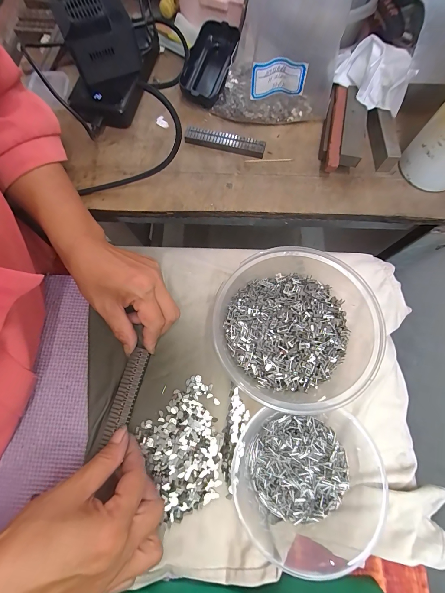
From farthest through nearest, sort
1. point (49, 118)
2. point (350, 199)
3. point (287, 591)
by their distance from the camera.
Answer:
point (350, 199), point (49, 118), point (287, 591)

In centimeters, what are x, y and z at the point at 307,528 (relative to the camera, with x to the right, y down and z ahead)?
(7.6, 20.7, 24.3)

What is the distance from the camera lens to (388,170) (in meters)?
0.311

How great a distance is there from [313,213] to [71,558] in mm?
352

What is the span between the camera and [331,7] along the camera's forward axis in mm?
263

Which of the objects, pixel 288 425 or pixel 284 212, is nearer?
pixel 288 425

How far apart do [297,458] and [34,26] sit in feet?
2.010

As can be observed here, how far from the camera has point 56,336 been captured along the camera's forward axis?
0.289 metres

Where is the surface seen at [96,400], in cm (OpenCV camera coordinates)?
(-12.5, 10.2, 26.7)

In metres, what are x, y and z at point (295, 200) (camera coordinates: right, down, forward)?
(0.086, -0.113, 0.308)

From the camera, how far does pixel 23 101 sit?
244 mm

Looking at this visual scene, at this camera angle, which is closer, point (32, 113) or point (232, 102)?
point (32, 113)

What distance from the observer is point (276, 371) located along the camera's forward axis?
0.238m

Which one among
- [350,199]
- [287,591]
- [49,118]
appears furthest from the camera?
[350,199]

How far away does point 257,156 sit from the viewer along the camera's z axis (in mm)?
318

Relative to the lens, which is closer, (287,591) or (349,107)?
(287,591)

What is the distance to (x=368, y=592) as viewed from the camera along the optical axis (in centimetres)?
22.4

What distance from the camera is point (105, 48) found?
0.289m

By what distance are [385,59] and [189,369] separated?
392 millimetres

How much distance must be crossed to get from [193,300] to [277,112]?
25.4 cm

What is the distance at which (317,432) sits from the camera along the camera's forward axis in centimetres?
25.5

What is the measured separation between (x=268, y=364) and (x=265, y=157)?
24.9cm

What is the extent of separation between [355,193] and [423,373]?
346 mm
